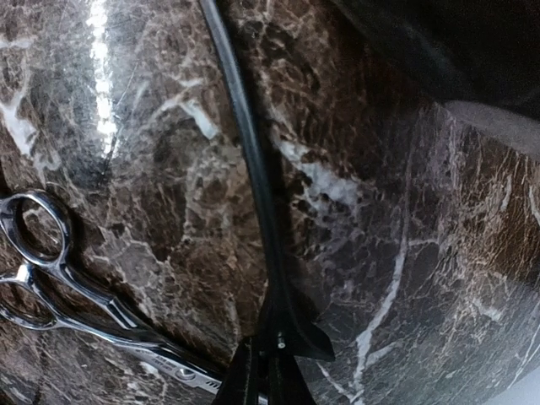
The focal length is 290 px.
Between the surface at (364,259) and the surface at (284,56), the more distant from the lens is the surface at (364,259).
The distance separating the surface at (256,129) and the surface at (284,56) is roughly 2 cm.
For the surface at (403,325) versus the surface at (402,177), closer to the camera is the surface at (402,177).
